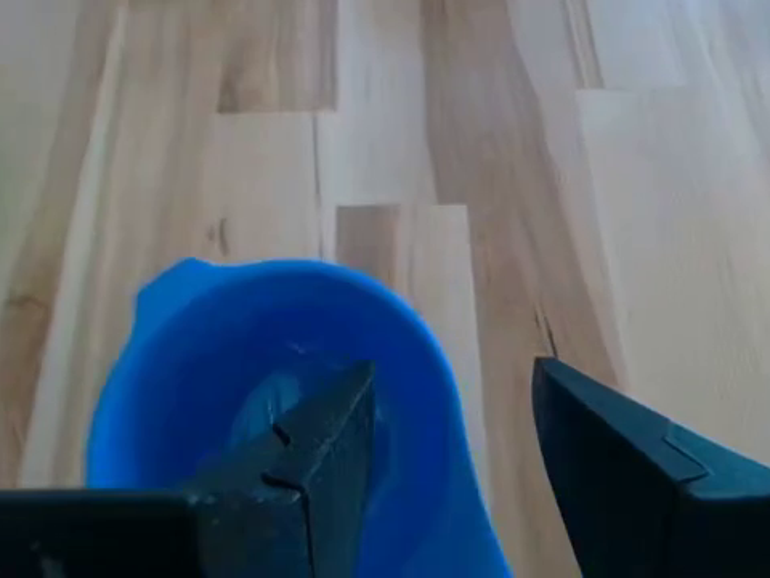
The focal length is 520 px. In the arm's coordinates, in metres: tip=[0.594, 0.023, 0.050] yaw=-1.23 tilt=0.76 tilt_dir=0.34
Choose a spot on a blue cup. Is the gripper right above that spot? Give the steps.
Blue cup: pixel (246, 321)
Going straight down, the gripper lands at: (459, 382)
Error right in the image ≈ -0.051 m
Error up in the image ≈ 0.016 m
Image right, in the arm's axes = (cos(yaw), sin(yaw)) = (cos(-1.23), sin(-1.23)) = (0.334, -0.942)
Image up, in the arm's axes = (-sin(yaw), cos(yaw)) = (0.942, 0.334)
Move = error right × image right + error up × image up = -0.051 × (0.334, -0.942) + 0.016 × (0.942, 0.334) = (-0.002, 0.053) m
Target = tip + move = (0.594, 0.023) + (-0.002, 0.053) = (0.592, 0.076) m
Length of the move = √((-0.002)² + 0.053²) = 0.053 m
Lined up (within 0.02 m)? 0.053 ≥ 0.02, so no
